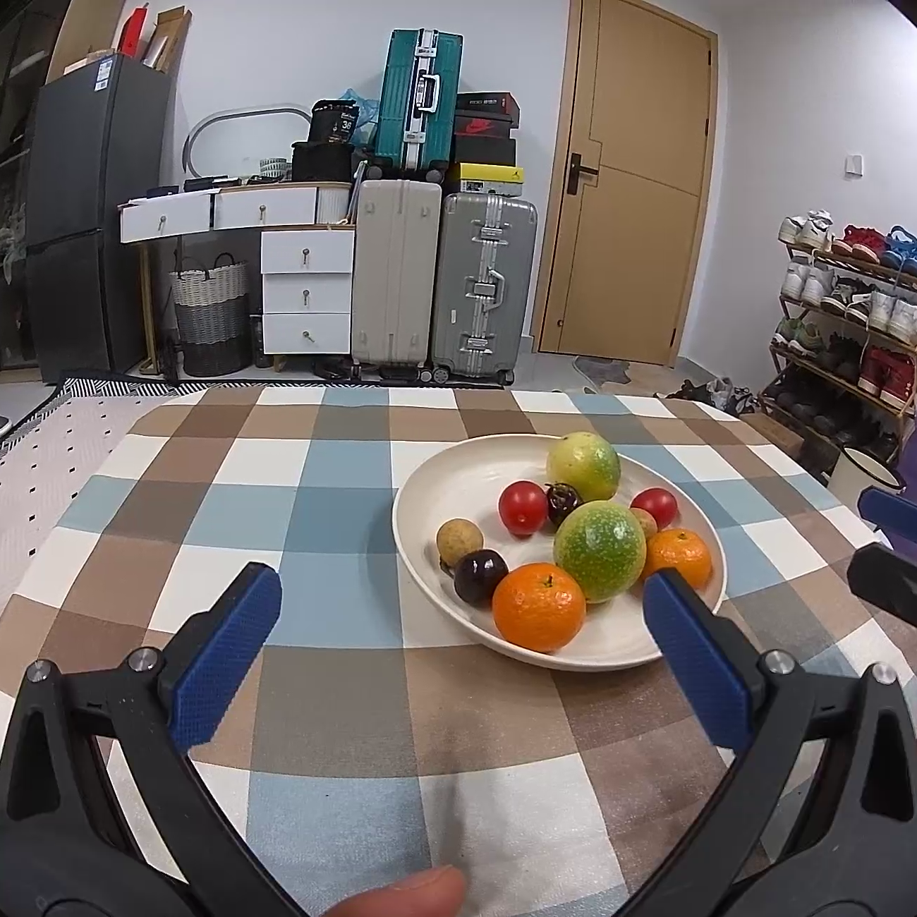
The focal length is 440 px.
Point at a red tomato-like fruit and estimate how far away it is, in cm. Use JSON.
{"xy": [521, 504], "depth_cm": 25.1}
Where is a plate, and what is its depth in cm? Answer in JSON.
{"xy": [458, 482], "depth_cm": 30.0}
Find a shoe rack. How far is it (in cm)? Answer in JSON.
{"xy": [799, 310], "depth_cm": 139.2}
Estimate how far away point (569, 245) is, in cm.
231.5
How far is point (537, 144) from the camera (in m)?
1.988
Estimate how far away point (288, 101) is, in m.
1.588
